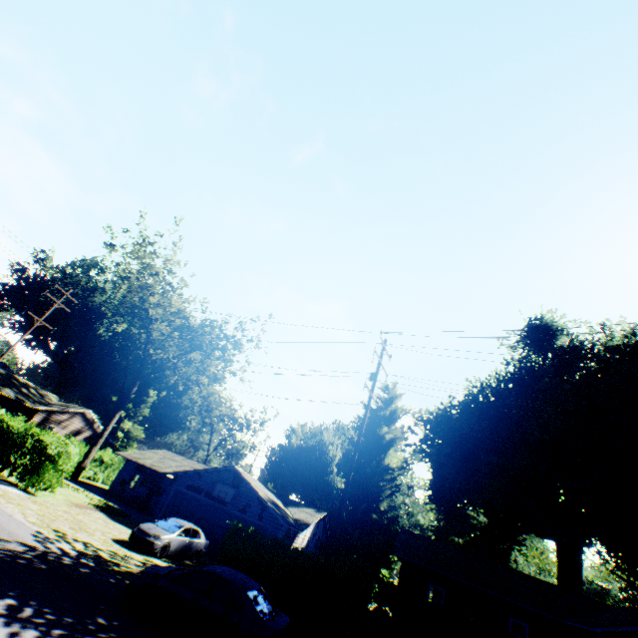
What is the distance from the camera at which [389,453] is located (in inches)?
1583

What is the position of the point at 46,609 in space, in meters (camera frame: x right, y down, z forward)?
(-6.30, 6.71, 7.37)

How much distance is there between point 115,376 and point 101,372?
7.79 feet

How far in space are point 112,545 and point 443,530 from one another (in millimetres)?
65227

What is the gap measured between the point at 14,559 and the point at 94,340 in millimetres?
55329

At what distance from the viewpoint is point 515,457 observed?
2938 cm

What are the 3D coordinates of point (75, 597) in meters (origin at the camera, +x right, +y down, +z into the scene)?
(-6.46, 7.38, 8.45)

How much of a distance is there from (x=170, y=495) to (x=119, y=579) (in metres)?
16.2

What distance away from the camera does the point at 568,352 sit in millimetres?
29234

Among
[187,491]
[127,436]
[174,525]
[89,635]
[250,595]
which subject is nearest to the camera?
[89,635]

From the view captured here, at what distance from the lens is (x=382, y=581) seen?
12062 mm

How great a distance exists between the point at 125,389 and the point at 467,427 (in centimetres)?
6194

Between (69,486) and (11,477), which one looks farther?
(69,486)

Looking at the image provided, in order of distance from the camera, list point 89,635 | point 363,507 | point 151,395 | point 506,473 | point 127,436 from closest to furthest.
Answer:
1. point 89,635
2. point 506,473
3. point 363,507
4. point 127,436
5. point 151,395

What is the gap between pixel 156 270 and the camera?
118 feet

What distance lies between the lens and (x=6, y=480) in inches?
734

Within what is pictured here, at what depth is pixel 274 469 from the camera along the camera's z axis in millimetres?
59594

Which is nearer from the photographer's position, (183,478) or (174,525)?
(174,525)

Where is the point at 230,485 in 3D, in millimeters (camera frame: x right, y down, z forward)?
(-6901, 13061, 24953)

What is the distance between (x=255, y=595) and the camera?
9164 millimetres

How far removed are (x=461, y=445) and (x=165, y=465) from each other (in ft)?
98.6

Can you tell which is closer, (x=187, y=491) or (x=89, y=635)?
(x=89, y=635)

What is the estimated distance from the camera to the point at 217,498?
24.5 metres
